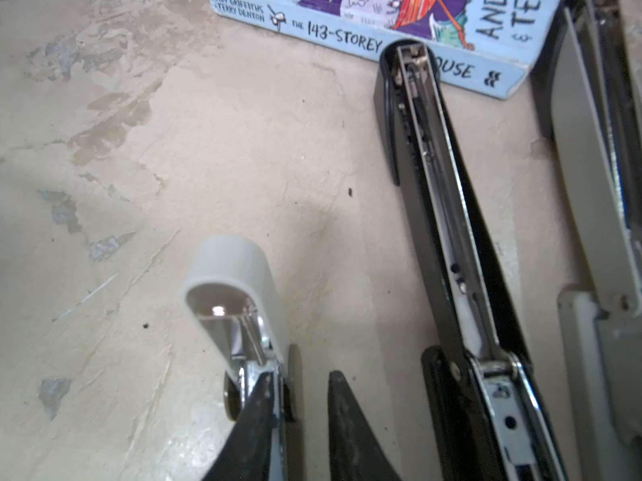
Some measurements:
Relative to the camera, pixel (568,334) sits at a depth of 12.1 cm.
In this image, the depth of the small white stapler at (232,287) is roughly 6.6 cm.
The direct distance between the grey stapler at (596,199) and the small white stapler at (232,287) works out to 14.6 cm.
